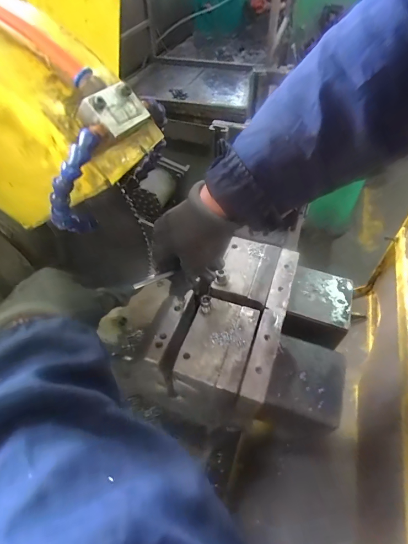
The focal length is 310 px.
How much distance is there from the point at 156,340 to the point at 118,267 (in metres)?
0.14

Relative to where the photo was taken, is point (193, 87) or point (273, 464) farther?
point (193, 87)

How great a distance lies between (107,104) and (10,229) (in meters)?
0.23

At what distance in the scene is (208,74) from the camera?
74.34 inches

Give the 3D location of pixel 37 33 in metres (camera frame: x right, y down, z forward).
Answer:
(-0.134, -0.192, 0.248)

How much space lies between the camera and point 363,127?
11.07 inches

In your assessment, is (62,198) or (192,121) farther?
(192,121)

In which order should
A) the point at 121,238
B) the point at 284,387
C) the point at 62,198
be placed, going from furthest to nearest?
1. the point at 121,238
2. the point at 284,387
3. the point at 62,198

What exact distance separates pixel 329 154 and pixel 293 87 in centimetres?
6.8

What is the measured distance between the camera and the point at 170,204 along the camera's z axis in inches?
46.09

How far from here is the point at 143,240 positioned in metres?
0.46

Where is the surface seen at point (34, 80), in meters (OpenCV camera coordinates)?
(-0.138, -0.155, 0.250)

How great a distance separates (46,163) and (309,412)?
375mm

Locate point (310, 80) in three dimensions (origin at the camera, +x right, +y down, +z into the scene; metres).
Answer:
(0.091, -0.164, 0.264)

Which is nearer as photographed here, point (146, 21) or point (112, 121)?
point (112, 121)

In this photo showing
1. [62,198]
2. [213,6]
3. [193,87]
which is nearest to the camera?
[62,198]

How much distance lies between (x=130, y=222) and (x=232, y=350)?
8.88 inches

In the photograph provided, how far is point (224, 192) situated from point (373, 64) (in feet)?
0.51

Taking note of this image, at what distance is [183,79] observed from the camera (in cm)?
183.4

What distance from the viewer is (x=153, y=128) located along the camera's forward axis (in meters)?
0.31

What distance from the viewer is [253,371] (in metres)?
0.36

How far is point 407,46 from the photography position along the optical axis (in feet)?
0.79

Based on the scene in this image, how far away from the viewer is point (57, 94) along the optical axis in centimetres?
25.1
